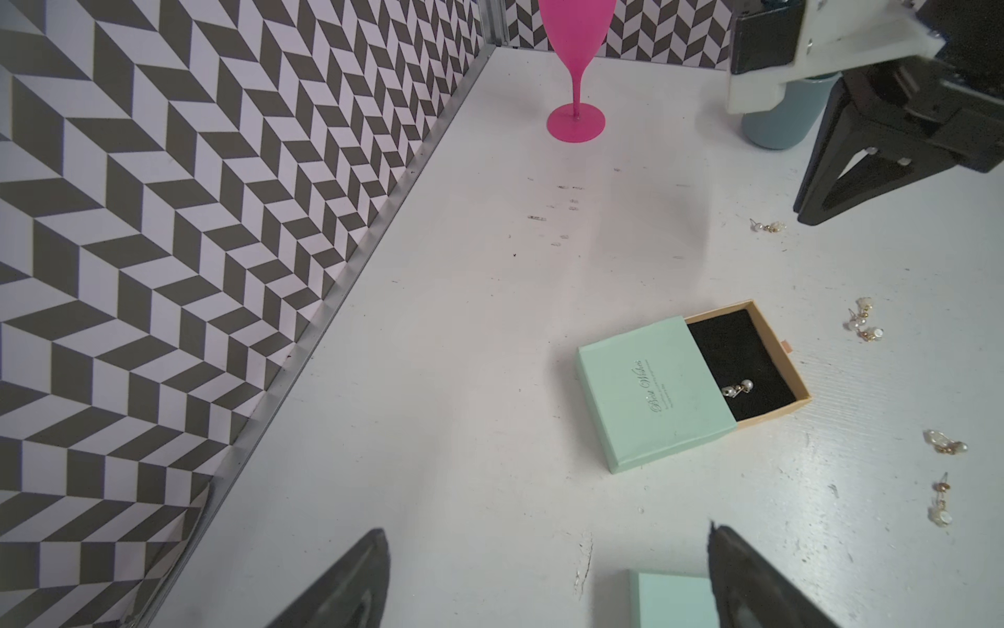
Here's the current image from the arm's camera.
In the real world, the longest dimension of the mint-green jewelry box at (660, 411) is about 16.4 cm.
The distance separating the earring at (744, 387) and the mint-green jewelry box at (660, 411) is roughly 7.4 cm.
